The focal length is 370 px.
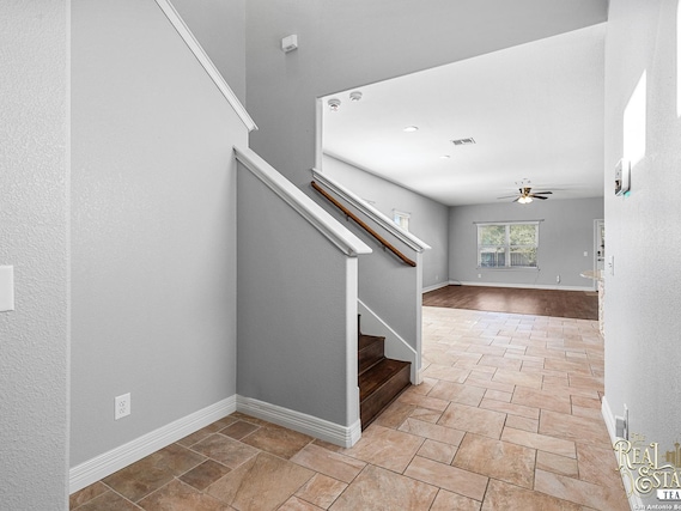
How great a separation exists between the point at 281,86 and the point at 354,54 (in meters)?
0.80

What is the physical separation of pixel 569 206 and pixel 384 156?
6.99 m

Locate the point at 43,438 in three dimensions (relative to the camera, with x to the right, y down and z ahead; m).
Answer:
(-0.76, 0.47, 0.97)

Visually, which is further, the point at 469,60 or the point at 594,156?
the point at 594,156

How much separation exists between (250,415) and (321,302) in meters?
0.97

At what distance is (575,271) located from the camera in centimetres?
991

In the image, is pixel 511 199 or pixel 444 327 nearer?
pixel 444 327

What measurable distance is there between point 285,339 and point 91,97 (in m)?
1.59

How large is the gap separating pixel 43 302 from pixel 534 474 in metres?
2.15

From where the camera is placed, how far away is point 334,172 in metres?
6.09

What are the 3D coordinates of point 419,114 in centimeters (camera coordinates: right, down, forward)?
(88, -157, 405)

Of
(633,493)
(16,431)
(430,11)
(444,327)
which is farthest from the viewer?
(444,327)

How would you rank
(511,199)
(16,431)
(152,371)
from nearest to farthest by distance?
(16,431), (152,371), (511,199)

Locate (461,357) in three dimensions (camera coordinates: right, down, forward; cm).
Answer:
(126, 106, 377)

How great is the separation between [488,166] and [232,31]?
15.2ft

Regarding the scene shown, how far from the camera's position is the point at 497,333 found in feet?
15.9

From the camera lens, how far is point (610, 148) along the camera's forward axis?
218 cm

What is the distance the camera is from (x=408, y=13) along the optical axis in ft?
9.43

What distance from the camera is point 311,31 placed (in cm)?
334

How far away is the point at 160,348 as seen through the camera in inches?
80.5

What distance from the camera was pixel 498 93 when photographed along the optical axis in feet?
11.5

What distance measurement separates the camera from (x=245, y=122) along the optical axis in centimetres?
259
